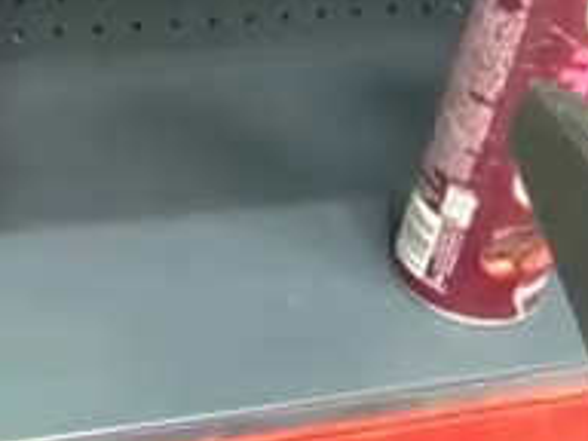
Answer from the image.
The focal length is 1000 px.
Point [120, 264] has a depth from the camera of 0.46 m.
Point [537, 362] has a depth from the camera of 0.47 m.
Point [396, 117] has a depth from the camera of 0.60 m.
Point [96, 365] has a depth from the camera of 0.41 m.
